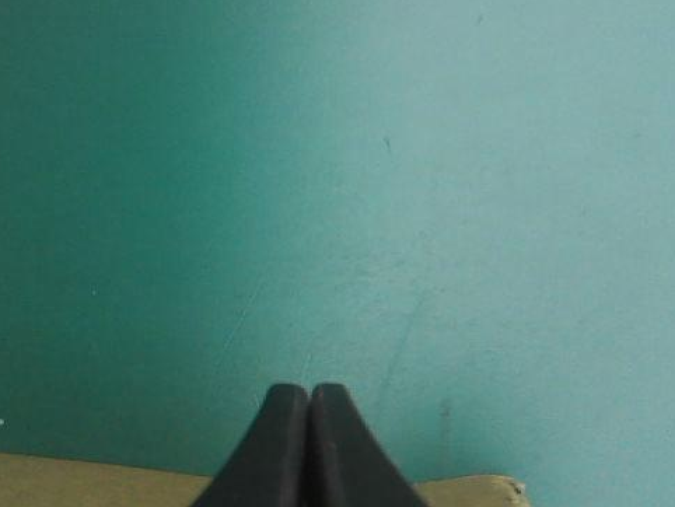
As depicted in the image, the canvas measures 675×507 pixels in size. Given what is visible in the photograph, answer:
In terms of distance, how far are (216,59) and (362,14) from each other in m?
0.088

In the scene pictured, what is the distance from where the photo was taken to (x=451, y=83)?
37.6 centimetres

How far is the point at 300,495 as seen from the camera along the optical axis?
0.094m

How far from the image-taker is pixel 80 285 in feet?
1.273

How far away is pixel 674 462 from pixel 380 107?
0.728 feet

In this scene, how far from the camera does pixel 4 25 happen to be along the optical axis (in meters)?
0.438

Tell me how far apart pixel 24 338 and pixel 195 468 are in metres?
0.126

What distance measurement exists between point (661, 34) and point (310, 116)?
0.601 ft

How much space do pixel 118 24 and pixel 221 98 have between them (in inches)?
3.54

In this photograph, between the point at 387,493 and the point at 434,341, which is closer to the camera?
the point at 387,493

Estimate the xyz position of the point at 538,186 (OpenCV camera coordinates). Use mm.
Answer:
(101, -33, 355)

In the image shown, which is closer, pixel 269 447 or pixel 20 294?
pixel 269 447

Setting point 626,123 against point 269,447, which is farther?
point 626,123

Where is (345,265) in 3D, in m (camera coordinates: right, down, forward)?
(0.004, 0.006, 0.363)

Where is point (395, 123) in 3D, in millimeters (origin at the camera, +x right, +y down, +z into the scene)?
(31, -70, 376)

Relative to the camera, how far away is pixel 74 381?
0.375m

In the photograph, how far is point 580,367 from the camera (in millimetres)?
332

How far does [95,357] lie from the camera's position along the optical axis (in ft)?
1.235

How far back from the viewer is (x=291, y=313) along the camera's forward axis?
0.363m

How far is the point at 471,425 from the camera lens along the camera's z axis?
0.334m
